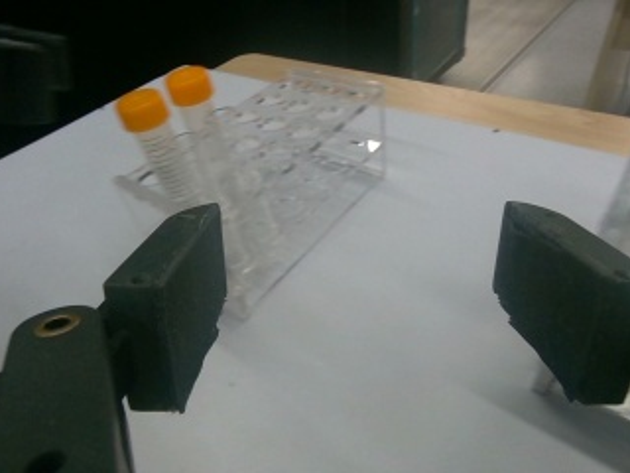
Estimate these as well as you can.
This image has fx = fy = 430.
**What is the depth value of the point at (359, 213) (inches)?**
From where the picture was taken, the point at (359, 213) is about 11.6 inches away.

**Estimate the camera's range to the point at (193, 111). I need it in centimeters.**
The distance between the lens and the point at (193, 111) is 20.3 centimeters.

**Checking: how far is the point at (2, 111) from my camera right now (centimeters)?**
From the viewpoint of this photo, the point at (2, 111) is 13.8 centimeters away.

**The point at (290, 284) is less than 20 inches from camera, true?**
yes

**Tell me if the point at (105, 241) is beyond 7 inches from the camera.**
yes

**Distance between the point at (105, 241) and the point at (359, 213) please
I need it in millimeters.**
The point at (105, 241) and the point at (359, 213) sit about 184 millimeters from each other.

